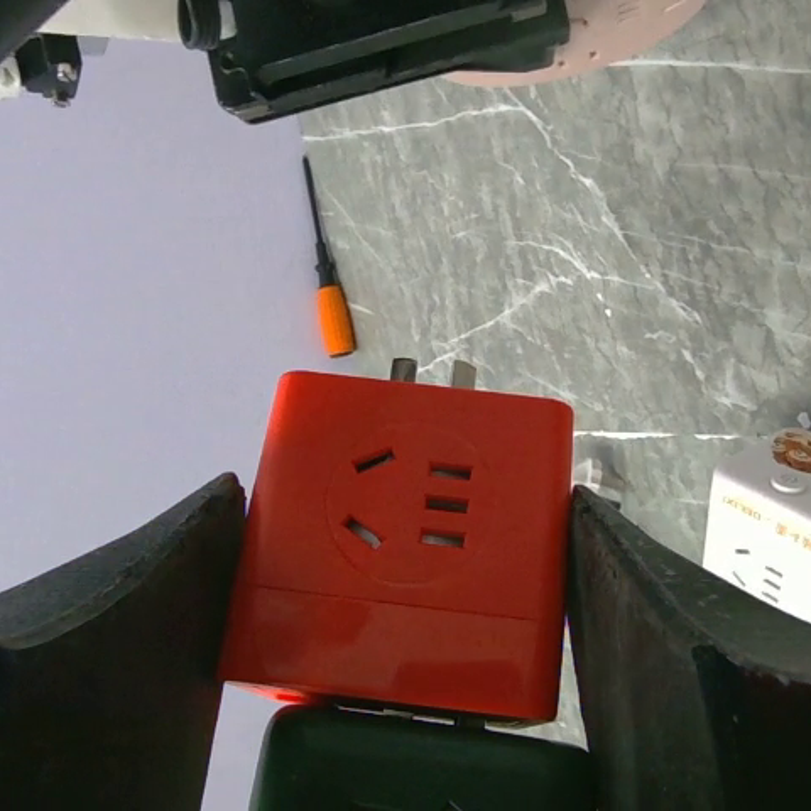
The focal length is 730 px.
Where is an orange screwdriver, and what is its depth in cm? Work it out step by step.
Position in the image: (335, 321)
Endpoints: (303, 160), (342, 355)
Span in the image = √((342 - 303)² + (355 - 160)²) = 199 px
Actual span ≈ 18.6 cm
Depth = focal length × actual span / span in the image = 730 × 18.6 / 199 = 68.2 cm
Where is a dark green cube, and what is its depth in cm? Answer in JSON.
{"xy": [345, 761], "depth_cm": 10.0}
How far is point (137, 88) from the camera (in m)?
0.60
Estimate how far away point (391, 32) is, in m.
0.18
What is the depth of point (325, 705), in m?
0.11
